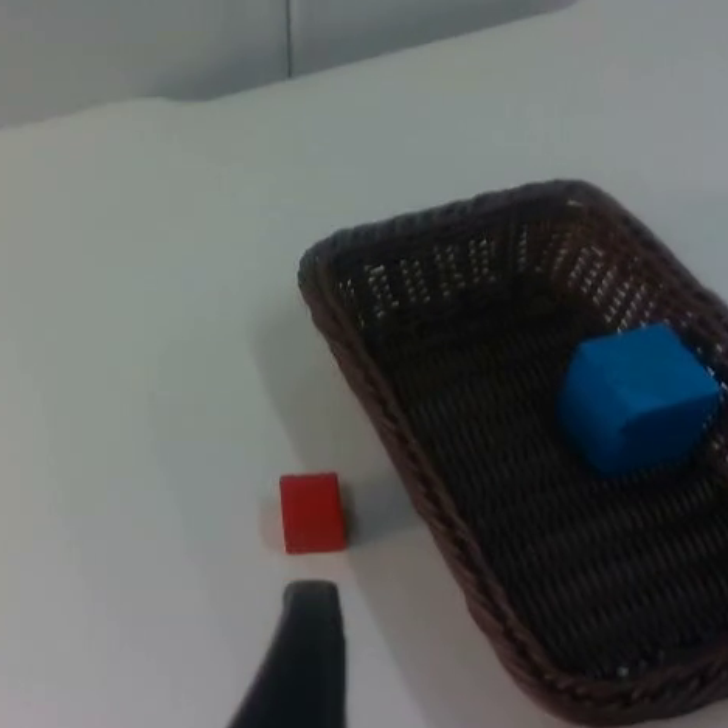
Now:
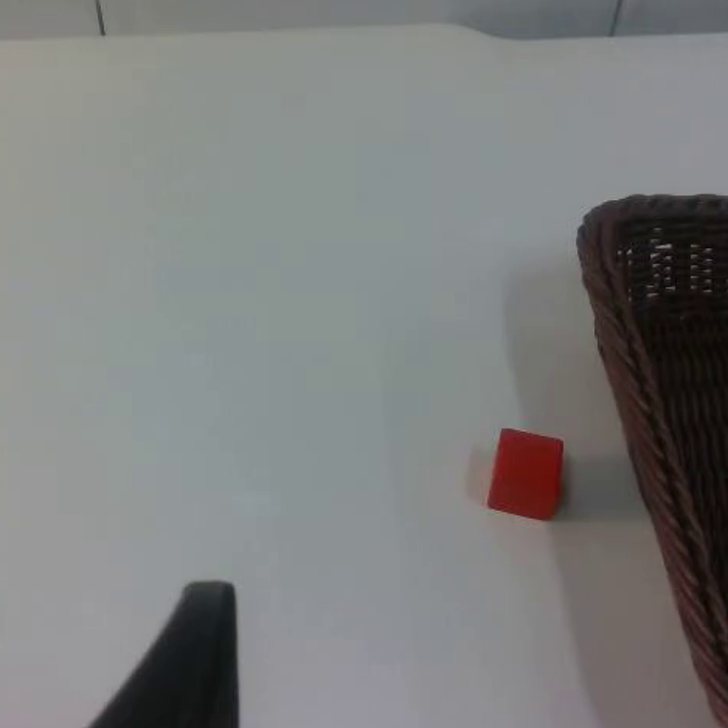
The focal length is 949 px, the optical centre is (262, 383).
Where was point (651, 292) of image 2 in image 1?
[379, 312]
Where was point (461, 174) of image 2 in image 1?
[186, 239]
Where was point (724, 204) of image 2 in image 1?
[418, 219]
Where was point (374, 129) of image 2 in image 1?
[93, 214]
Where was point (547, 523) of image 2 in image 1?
[342, 554]
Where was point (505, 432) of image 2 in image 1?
[283, 479]
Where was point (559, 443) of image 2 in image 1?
[333, 475]
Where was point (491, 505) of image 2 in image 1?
[289, 550]
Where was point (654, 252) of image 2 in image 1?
[370, 276]
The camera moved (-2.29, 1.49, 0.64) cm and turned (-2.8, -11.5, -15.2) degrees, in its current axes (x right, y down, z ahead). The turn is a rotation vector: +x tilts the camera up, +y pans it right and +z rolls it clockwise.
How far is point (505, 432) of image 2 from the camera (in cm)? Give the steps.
Same point in image 1: (283, 479)
Lens distortion: small
Corrected for the turn = (283, 479) rotated by (2.8, 11.5, 15.2) degrees = (454, 462)
Parallax in x = 454 - 505 = -51 px
Pixels from centre = 454 - 262 = 192 px
Depth = (focal length * move right - pixels from centre * move ahead) / parallax = (949 * (-2.29) - 192 * 0.64) / (-51) = (-2173.21 - 122.88) / (-51) = -2296.09 / (-51) = 45.0 cm
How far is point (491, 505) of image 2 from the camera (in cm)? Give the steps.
Same point in image 1: (289, 550)
Lens distortion: small
Corrected for the turn = (289, 550) rotated by (2.8, 11.5, 15.2) degrees = (440, 533)
Parallax in x = 440 - 491 = -51 px
Pixels from centre = 440 - 262 = 178 px
Depth = (focal length * move right - pixels from centre * move ahead) / parallax = (949 * (-2.29) - 178 * 0.64) / (-51) = (-2173.21 - 113.92) / (-51) = -2287.13 / (-51) = 44.8 cm
